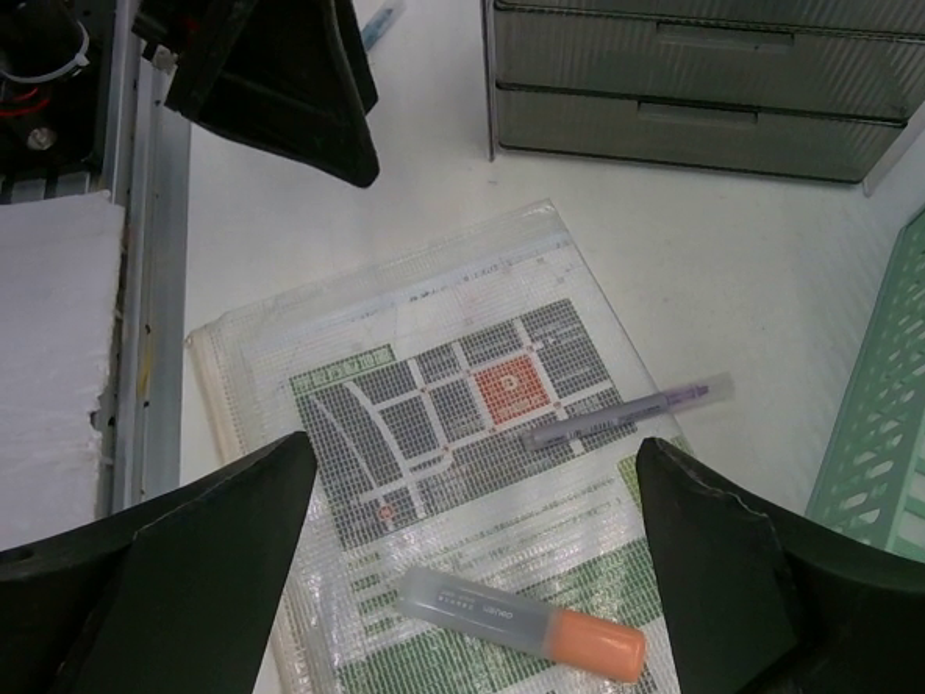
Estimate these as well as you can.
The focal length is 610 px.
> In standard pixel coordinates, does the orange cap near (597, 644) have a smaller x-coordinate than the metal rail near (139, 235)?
no
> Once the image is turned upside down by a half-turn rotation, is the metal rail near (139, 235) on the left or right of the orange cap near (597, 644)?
right
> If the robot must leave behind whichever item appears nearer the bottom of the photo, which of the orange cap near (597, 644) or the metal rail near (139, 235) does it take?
the metal rail
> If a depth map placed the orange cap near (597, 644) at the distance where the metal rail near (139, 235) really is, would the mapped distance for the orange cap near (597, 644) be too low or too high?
too high
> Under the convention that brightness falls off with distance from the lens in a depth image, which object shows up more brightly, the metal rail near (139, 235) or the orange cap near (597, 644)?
the orange cap
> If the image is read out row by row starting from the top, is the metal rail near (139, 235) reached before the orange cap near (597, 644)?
yes
